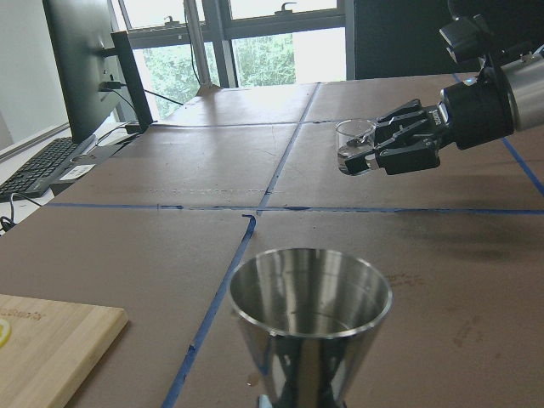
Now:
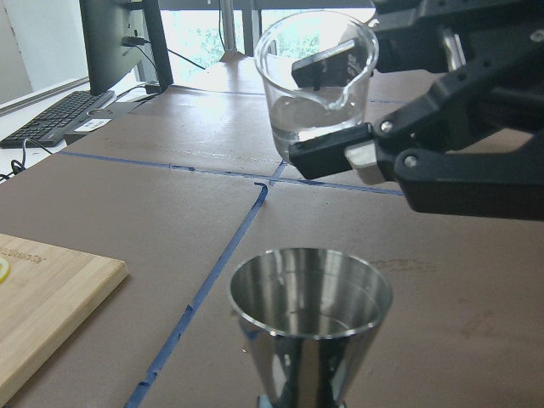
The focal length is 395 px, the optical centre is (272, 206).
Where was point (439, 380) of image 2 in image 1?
[438, 391]
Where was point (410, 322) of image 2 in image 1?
[405, 337]
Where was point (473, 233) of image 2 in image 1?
[455, 242]
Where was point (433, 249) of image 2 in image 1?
[419, 262]
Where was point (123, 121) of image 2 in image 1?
[107, 165]
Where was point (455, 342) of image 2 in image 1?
[448, 352]
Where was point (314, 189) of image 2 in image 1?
[301, 214]
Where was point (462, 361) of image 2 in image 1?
[457, 370]
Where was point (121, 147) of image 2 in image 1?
[109, 192]
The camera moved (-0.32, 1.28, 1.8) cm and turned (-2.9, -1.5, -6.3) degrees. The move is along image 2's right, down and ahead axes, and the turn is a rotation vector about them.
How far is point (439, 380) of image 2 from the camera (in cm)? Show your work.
In image 1: (438, 391)
Lens distortion: small
With the camera's turn undone = (438, 391) rotated by (2.9, 1.5, 6.3) degrees = (426, 386)
Disparity in x = 426 - 439 = -13 px
Pixels from centre = 426 - 272 = 154 px
Depth = (focal length · move right - pixels from centre · move ahead) / disparity = (395 · (-0.32) - 154 · 1.8) / (-13) = (-126.4 - 277.2) / (-13) = -403.6 / (-13) = 31.0 cm
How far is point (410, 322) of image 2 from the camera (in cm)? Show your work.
In image 1: (405, 337)
Lens distortion: small
With the camera's turn undone = (405, 337) rotated by (2.9, 1.5, 6.3) degrees = (400, 330)
Disparity in x = 400 - 410 = -10 px
Pixels from centre = 400 - 272 = 128 px
Depth = (focal length · move right - pixels from centre · move ahead) / disparity = (395 · (-0.32) - 128 · 1.8) / (-10) = (-126.4 - 230.4) / (-10) = -356.8 / (-10) = 35.7 cm
